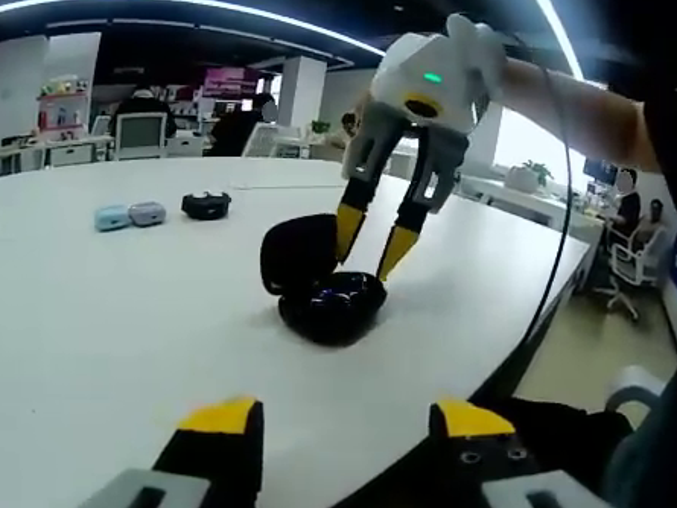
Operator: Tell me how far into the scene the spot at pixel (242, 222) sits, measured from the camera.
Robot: I'd estimate 17.0 in.
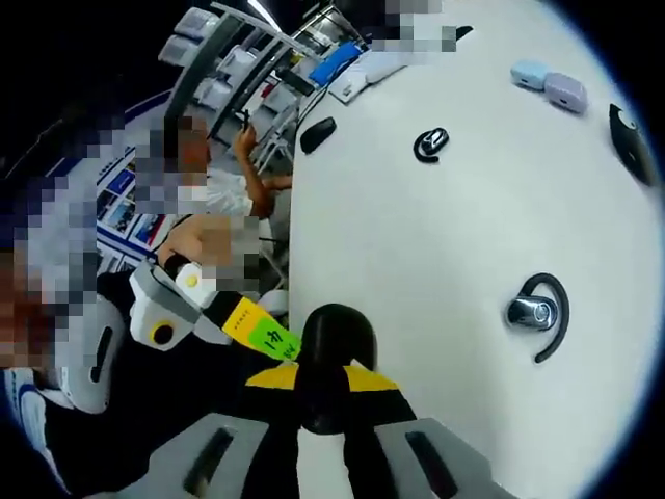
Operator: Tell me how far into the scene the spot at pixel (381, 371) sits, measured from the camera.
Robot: I'd estimate 5.6 in.
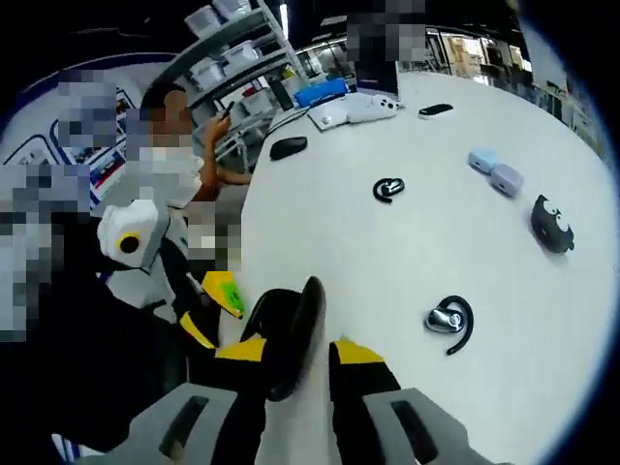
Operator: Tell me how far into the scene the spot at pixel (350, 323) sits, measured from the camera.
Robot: I'd estimate 6.4 in.
